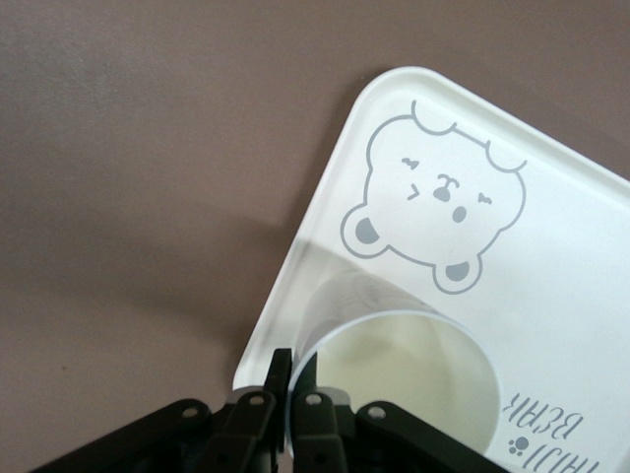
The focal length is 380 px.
Identify the one closer to the camera: the cup seen at column 405, row 374 or the tray seen at column 552, row 256.
the cup
Identify the one closer to the camera: the point at column 181, row 25 or the point at column 598, row 173.
the point at column 181, row 25
Identify the one closer to the camera: the point at column 500, row 195 or the point at column 481, row 392.
the point at column 481, row 392
How far does the camera sit from the point at column 136, row 32?
approx. 18.2 cm
